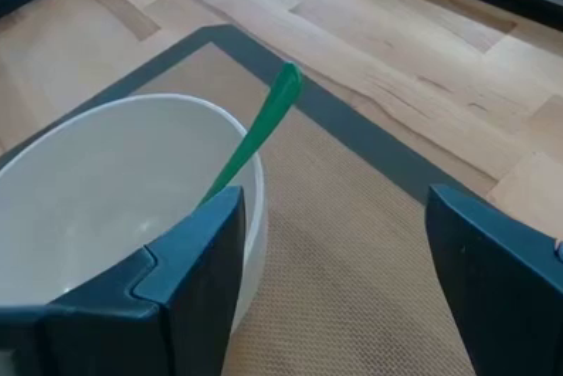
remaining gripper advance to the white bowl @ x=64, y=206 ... 11.7 centimetres.
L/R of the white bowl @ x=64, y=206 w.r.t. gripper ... Left.
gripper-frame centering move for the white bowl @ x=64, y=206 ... 13.7 centimetres left, then 6.8 centimetres down.
